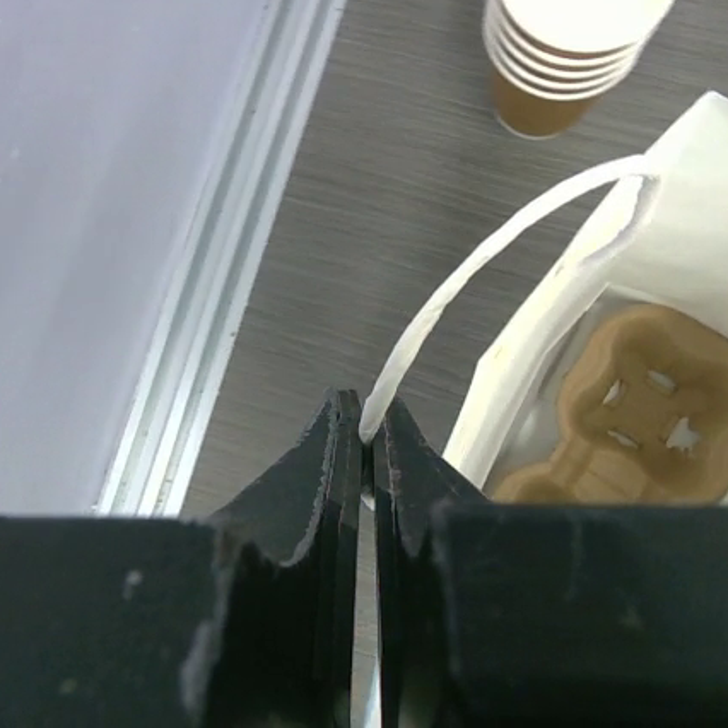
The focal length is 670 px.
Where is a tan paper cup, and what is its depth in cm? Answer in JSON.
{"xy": [583, 11], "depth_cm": 32.7}
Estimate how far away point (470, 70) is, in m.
0.470
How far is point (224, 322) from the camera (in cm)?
46.1
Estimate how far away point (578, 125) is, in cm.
46.1
